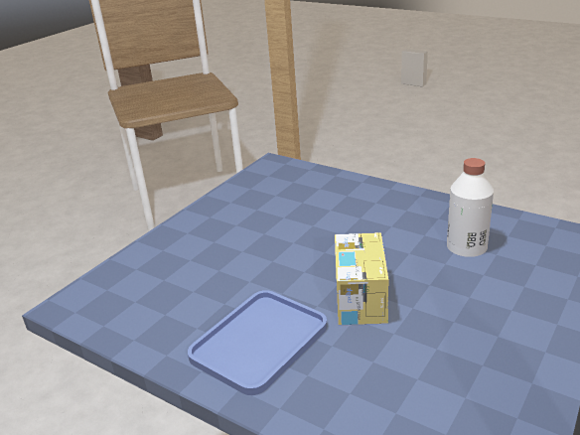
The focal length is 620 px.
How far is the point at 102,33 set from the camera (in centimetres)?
239.7

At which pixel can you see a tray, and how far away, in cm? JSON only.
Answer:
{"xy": [257, 342], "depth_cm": 80.2}

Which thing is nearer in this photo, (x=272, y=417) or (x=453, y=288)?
(x=272, y=417)

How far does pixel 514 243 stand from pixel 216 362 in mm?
497

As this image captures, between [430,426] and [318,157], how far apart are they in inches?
90.41

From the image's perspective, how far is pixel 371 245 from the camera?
2.780ft

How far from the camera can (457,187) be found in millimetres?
899

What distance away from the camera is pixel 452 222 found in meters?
0.925

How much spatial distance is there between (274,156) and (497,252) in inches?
20.70

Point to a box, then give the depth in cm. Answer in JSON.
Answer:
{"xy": [362, 279], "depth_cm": 78.4}

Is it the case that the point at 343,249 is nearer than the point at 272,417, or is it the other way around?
the point at 272,417

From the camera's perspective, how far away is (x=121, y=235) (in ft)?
7.955

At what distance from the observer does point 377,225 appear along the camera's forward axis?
1.028 metres

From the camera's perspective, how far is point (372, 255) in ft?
2.713

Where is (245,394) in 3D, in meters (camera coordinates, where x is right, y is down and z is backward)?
(-0.052, 0.208, -0.731)

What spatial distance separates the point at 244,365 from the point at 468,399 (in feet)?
0.877

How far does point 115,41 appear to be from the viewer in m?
2.439

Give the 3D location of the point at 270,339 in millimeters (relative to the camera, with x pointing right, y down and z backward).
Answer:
(-25, 157, -805)
